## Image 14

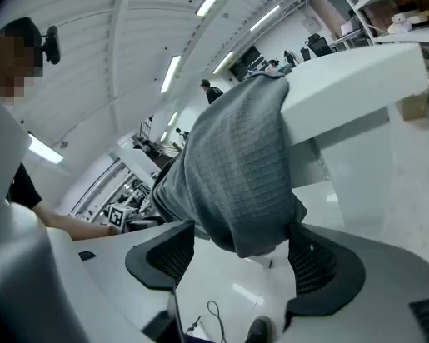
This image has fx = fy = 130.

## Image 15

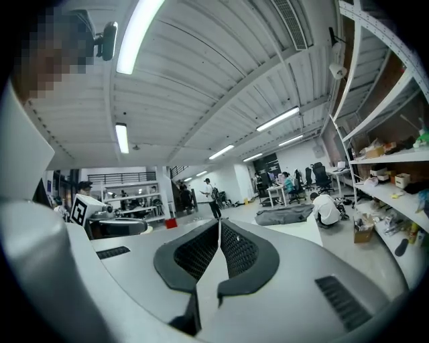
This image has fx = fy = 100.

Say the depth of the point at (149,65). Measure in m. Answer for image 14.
approx. 2.28 metres

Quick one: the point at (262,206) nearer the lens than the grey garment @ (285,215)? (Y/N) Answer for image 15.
N

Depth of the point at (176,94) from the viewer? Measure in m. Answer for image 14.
approx. 4.84 metres

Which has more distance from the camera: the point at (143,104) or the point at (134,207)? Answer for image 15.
the point at (134,207)

